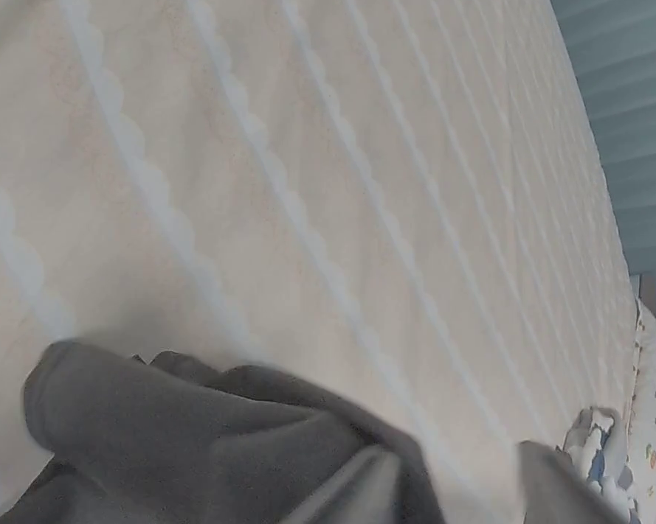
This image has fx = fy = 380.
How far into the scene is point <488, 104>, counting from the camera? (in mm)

467 mm

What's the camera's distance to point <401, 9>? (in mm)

361 mm

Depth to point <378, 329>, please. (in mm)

303 mm

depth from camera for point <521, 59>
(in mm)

576 mm

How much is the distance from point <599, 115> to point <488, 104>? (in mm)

1040 mm

